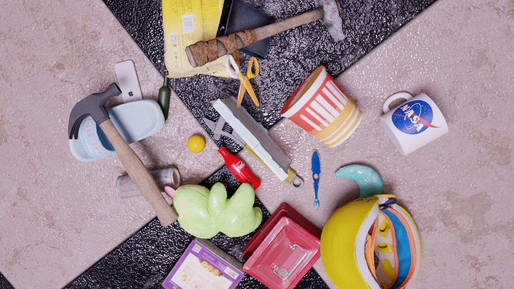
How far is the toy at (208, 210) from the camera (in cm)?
79.2
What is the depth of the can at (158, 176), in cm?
83.2
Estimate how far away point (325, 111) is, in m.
0.670
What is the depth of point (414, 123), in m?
0.685
